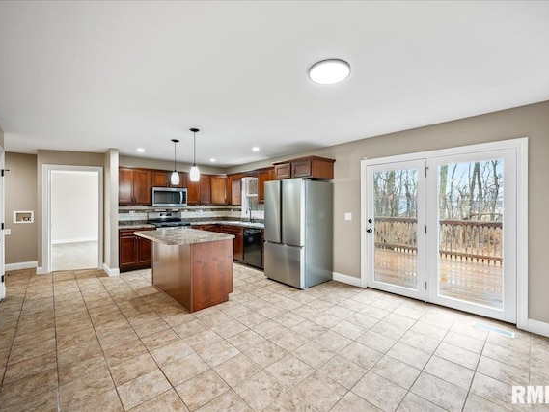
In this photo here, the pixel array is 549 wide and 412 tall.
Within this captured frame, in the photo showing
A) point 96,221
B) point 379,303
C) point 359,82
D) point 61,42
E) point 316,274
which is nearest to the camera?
point 61,42

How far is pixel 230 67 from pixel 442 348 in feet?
10.3

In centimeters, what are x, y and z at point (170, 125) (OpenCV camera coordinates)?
(-141, -108, 357)

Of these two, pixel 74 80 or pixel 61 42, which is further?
pixel 74 80

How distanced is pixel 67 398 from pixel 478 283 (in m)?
4.19

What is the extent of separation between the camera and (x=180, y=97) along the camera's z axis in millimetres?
2660

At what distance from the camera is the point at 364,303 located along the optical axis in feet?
11.6

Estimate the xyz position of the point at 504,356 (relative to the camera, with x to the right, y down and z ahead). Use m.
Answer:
(2.07, 1.36, 2.29)

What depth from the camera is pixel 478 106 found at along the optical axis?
2746 mm

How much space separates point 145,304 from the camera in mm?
3625

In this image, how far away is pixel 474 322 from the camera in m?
2.92

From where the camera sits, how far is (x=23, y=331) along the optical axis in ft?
9.47

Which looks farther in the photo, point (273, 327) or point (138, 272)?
point (138, 272)

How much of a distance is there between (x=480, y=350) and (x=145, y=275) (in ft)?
17.0

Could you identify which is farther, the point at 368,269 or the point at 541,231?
the point at 368,269

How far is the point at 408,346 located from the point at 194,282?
2.51 meters

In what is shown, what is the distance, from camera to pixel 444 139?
3.30 meters

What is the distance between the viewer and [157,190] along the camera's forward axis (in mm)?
5982

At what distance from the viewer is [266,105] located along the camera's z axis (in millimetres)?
2840

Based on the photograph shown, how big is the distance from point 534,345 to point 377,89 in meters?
2.87

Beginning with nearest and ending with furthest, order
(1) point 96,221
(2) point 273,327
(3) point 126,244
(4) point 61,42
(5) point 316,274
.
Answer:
(4) point 61,42 < (2) point 273,327 < (5) point 316,274 < (3) point 126,244 < (1) point 96,221

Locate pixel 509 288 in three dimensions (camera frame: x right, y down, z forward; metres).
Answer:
(2.63, 0.93, 2.83)

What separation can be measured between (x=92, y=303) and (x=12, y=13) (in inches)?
134
